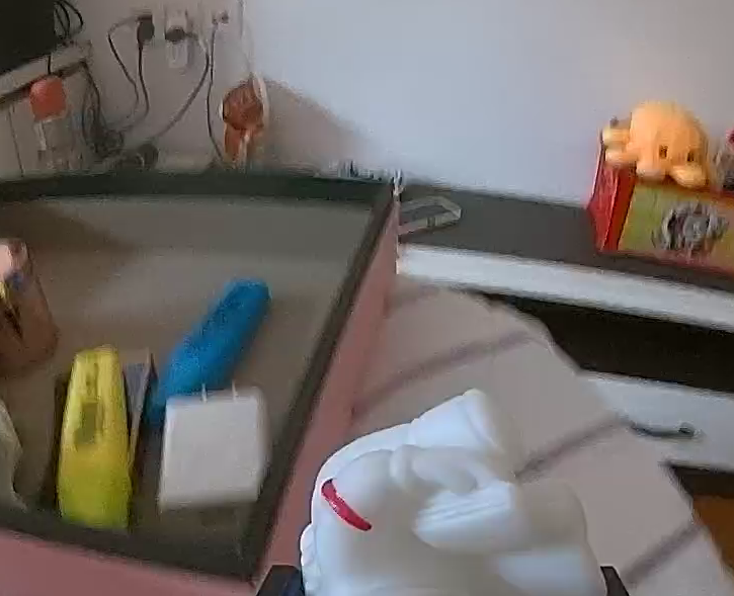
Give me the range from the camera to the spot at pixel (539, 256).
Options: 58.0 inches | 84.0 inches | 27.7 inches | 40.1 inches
40.1 inches
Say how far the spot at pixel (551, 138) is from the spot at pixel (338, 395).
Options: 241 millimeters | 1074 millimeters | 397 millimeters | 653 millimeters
1074 millimeters
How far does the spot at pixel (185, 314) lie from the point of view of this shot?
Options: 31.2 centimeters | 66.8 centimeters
31.2 centimeters
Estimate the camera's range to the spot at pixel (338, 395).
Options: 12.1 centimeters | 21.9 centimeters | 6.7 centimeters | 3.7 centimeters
21.9 centimeters
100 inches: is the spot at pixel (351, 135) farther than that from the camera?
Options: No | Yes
No
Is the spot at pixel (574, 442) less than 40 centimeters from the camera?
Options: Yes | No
Yes
